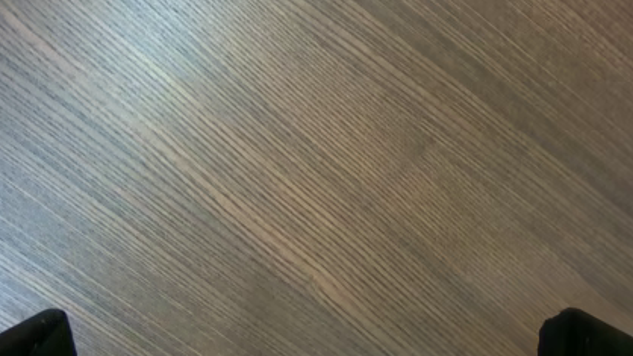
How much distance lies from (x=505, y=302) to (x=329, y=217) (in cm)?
10.6

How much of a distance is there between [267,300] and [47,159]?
12.9cm

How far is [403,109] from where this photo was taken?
0.255m

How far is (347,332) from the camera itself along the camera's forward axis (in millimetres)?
258

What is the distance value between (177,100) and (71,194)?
0.069m

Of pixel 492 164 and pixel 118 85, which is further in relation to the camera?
pixel 492 164

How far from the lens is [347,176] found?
0.833 feet

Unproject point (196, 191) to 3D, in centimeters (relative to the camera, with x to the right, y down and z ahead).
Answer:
(-6.0, 0.7, 24.7)

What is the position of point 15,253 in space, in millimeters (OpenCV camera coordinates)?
(-147, 37, 240)

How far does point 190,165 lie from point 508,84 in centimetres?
17.1

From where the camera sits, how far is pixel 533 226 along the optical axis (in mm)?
265

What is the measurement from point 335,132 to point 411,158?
0.042m

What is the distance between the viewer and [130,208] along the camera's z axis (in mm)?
244

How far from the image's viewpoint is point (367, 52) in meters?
0.252

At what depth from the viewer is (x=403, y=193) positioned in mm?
257

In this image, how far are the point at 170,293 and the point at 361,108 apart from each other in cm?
13.4

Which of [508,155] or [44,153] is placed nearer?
[44,153]

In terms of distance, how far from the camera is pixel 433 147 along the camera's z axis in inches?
10.14

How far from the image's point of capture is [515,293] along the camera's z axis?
0.266 metres

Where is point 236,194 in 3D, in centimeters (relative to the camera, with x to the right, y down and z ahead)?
(-4.0, 0.8, 24.9)
